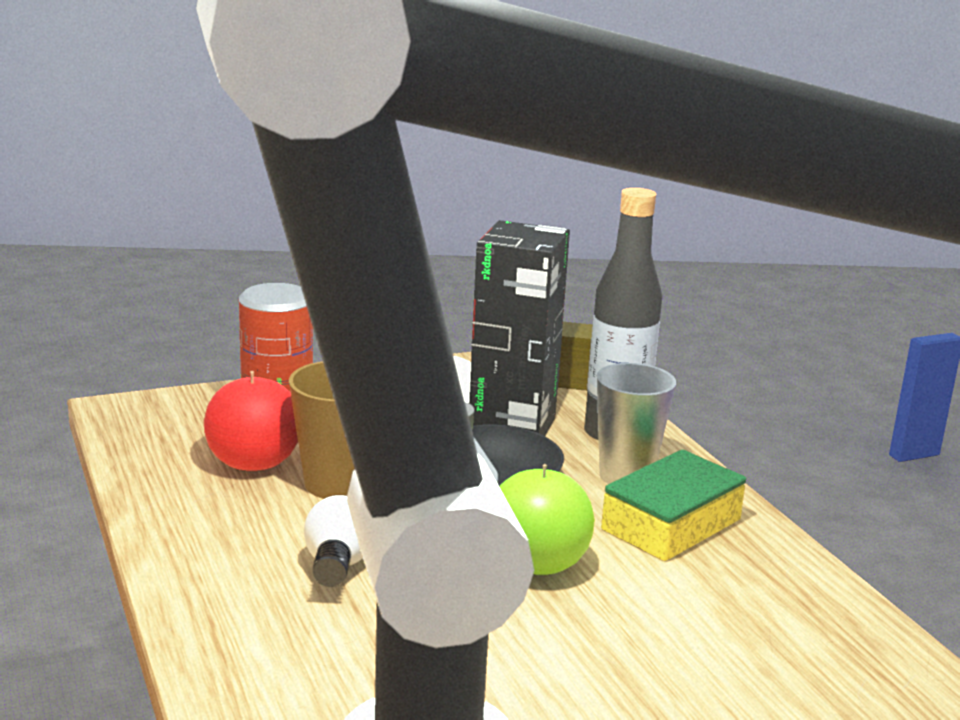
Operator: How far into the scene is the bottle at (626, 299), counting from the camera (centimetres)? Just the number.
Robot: 115.5
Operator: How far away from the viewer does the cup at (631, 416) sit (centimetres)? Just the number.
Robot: 109.5
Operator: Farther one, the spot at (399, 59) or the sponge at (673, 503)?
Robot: sponge at (673, 503)
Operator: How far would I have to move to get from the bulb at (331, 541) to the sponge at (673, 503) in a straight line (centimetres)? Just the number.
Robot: 27.0
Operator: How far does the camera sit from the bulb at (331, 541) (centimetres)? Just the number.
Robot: 95.5
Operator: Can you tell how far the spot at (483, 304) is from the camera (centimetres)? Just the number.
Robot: 115.1
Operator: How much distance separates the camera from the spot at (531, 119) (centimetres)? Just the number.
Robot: 60.4
